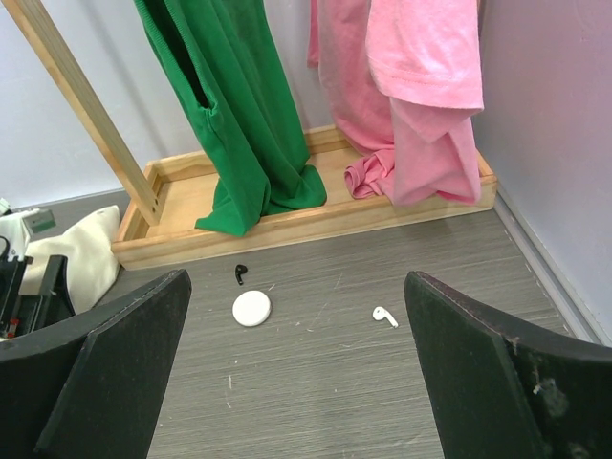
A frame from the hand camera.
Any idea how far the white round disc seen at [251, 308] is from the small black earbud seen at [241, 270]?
7.9 centimeters
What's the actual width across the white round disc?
5.1 centimeters
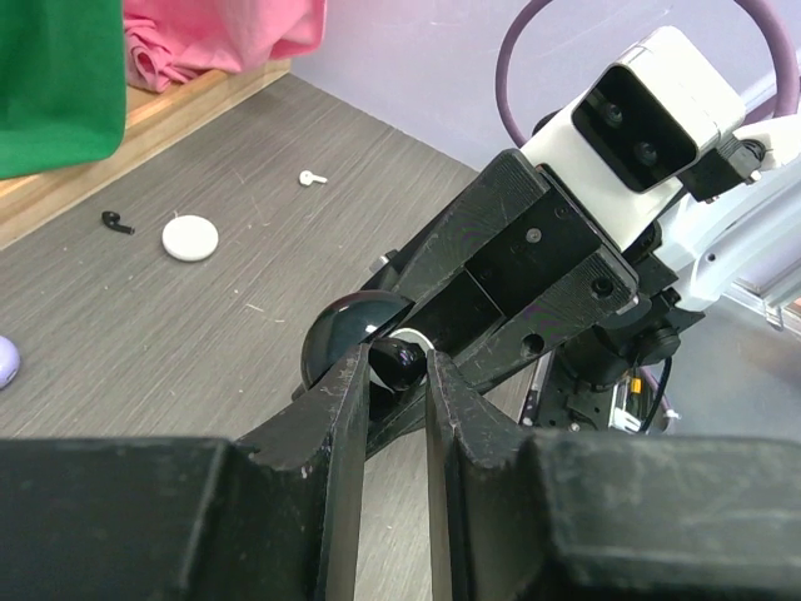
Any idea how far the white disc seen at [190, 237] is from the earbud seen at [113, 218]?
7.5 centimeters
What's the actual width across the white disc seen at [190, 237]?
4.9 centimeters
